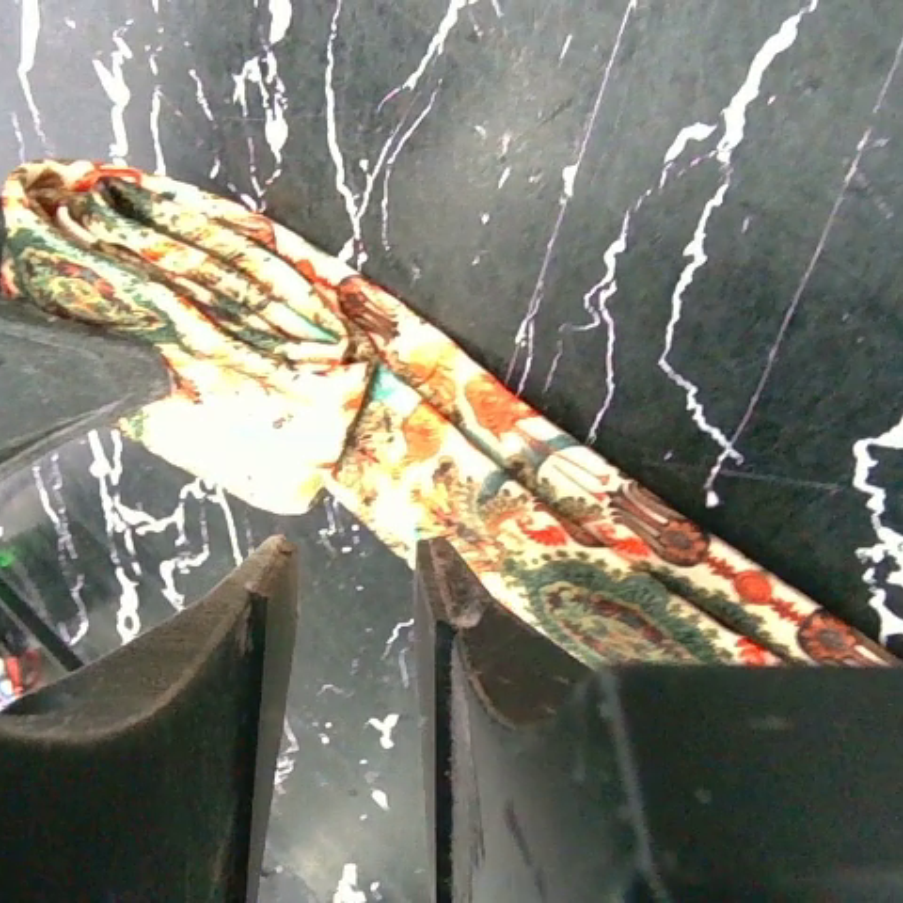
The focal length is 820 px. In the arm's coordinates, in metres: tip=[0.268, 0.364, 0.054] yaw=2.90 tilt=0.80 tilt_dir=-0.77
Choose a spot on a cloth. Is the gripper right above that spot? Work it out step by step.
Cloth: pixel (333, 399)
Going straight down, the gripper lands at: (440, 497)
Error right in the picture ≈ -0.022 m
Error up in the picture ≈ 0.017 m
Picture right, in the arm's axes = (cos(yaw), sin(yaw)) = (cos(2.90), sin(2.90)) = (-0.971, 0.239)
Picture up, in the arm's axes = (-sin(yaw), cos(yaw)) = (-0.239, -0.971)
Move = error right × picture right + error up × picture up = -0.022 × (-0.971, 0.239) + 0.017 × (-0.239, -0.971) = (0.017, -0.022) m
New position = tip + move = (0.268, 0.364) + (0.017, -0.022) = (0.285, 0.342) m
Length of the move = √(0.017² + (-0.022)²) = 0.028 m
Lined up (within 0.02 m)? 0.028 ≥ 0.02, so no
